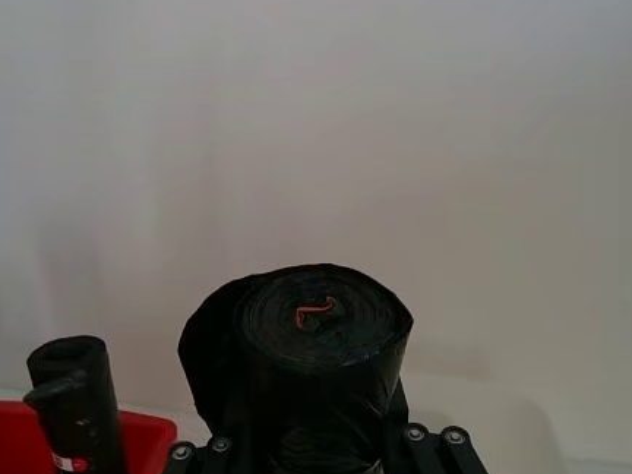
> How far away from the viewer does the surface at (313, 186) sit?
roughly 45 centimetres
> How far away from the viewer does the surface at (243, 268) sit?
roughly 49 centimetres
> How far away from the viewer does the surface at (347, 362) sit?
roughly 13 centimetres
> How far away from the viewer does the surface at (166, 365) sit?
roughly 54 centimetres
